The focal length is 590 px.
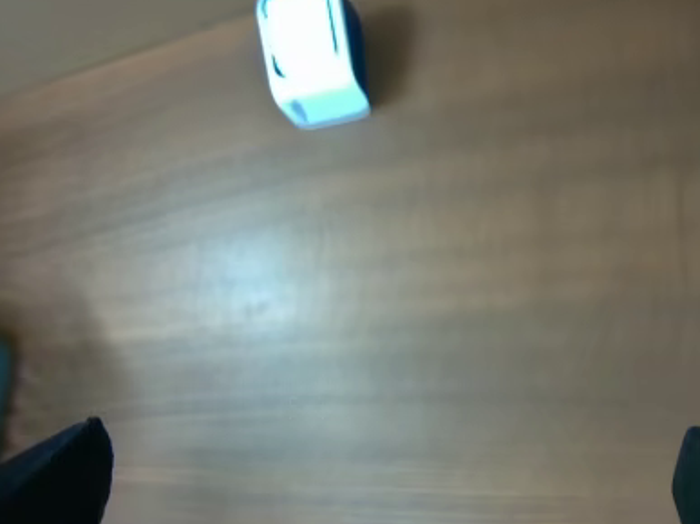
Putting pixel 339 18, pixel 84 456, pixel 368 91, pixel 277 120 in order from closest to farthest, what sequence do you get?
pixel 84 456 → pixel 339 18 → pixel 368 91 → pixel 277 120

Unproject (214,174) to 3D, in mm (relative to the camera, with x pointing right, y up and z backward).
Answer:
(-153, 100, -676)

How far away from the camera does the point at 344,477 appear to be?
53.2cm

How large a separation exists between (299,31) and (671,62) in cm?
34.0

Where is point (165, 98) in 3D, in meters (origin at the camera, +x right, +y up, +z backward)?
(-0.228, 0.204, -0.738)

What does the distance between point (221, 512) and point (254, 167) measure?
1.156 ft

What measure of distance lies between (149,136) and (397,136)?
0.34m

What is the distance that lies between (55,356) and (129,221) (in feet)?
0.60

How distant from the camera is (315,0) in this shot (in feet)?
1.81

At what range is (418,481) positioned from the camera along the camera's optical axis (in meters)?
0.50

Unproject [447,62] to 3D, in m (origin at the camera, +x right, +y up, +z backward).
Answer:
(0.098, 0.199, -0.570)

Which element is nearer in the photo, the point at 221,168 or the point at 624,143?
the point at 624,143

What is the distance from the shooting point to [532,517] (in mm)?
455

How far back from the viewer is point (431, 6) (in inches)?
23.31

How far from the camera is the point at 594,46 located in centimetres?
50.6

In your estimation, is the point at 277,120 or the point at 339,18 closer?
the point at 339,18

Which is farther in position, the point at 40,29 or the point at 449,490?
the point at 40,29

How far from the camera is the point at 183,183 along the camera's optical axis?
2.278 feet

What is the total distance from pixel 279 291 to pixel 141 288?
0.19 meters

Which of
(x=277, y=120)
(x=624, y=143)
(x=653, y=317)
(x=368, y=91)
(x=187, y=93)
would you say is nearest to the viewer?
(x=653, y=317)

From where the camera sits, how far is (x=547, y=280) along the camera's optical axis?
0.49m

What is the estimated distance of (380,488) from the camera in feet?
1.69

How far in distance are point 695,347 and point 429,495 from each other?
0.24 metres
